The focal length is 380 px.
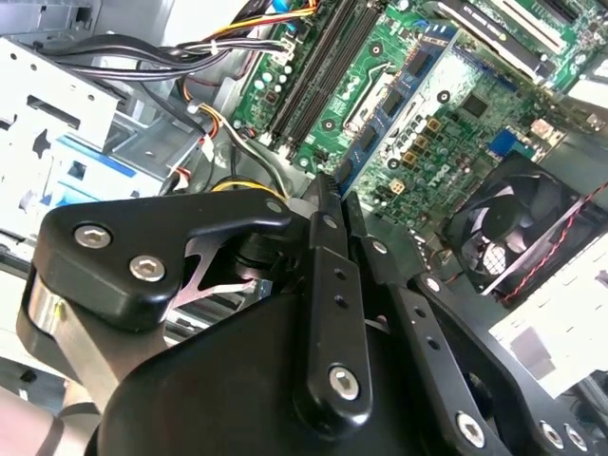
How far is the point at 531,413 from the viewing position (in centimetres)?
8.2

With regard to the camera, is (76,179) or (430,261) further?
(430,261)

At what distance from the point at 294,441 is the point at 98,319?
0.144ft

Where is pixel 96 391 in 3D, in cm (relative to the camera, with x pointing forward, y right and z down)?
(7.0, -3.9, 3.1)

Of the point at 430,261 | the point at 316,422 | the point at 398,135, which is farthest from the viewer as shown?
the point at 430,261

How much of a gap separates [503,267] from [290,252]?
0.676 feet

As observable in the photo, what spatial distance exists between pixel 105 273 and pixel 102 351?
0.56 inches

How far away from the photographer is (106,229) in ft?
0.263

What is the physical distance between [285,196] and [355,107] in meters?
0.106

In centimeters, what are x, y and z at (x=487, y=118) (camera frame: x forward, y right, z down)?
(34.4, 17.0, -9.8)

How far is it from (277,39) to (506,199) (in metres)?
0.223

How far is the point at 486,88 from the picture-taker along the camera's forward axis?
331 mm

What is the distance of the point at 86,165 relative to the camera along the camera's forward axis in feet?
0.679

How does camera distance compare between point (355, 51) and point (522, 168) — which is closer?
point (522, 168)

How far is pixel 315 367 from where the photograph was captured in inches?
2.64

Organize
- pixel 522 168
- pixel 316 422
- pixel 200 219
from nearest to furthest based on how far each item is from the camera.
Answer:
pixel 316 422 < pixel 200 219 < pixel 522 168

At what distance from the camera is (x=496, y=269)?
0.267 metres

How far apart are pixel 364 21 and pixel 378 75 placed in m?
0.045

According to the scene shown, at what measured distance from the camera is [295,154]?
0.358 meters

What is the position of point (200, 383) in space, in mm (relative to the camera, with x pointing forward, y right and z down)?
(63, -17, 27)

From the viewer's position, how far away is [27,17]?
255mm

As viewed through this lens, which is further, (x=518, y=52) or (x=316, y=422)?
(x=518, y=52)

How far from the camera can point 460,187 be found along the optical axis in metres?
0.378
